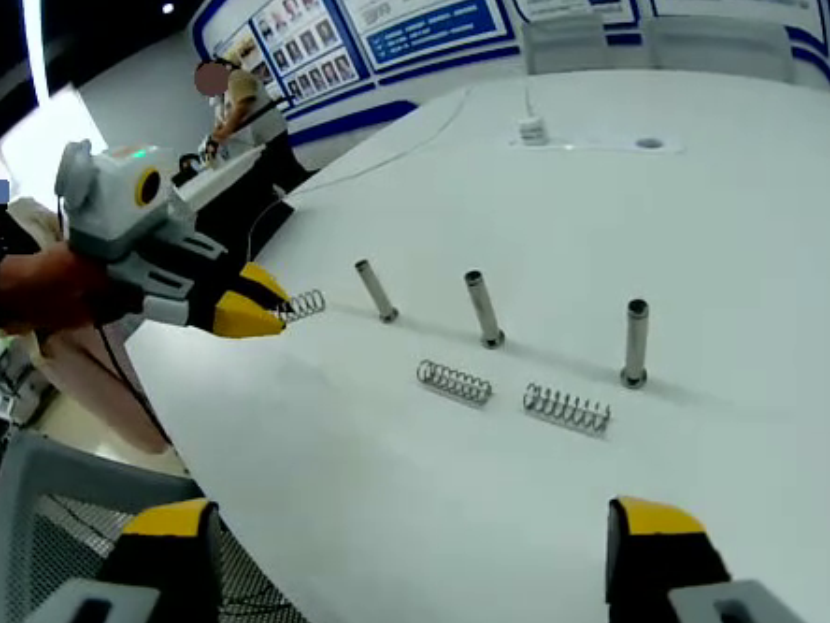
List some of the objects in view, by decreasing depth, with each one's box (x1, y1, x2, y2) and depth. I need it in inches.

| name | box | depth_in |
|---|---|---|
| information poster board | [213, 22, 284, 99] | 119.1 |
| mesh chair | [522, 13, 615, 75] | 57.1 |
| metal pin | [355, 260, 398, 324] | 13.1 |
| metal pin | [464, 269, 505, 348] | 10.5 |
| metal pin | [621, 299, 649, 389] | 7.9 |

